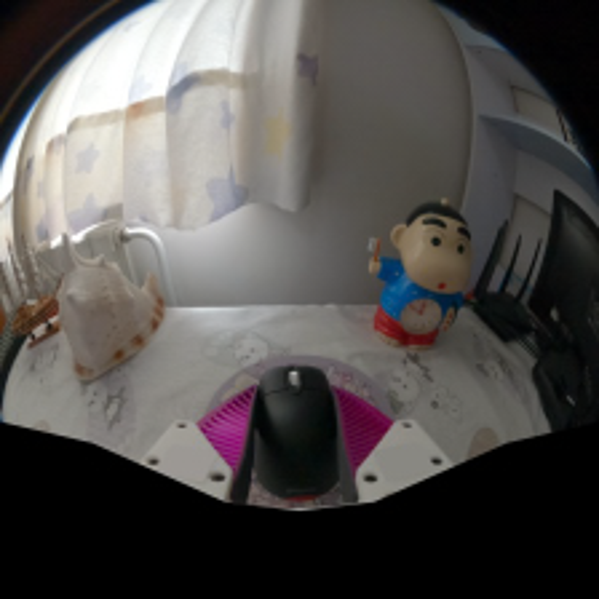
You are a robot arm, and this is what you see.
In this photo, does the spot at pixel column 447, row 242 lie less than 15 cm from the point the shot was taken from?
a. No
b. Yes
a.

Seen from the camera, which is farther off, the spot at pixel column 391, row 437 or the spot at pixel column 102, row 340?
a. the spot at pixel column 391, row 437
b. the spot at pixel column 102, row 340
b.

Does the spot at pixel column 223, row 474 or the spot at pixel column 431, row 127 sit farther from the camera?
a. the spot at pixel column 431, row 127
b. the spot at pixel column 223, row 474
a.

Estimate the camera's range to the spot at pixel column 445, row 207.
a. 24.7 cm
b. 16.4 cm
a.

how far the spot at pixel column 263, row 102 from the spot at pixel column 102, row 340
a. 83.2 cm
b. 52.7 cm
b.

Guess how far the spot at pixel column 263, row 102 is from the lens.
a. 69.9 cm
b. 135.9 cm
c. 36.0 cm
c.

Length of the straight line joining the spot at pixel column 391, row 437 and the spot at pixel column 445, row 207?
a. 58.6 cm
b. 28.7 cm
b.

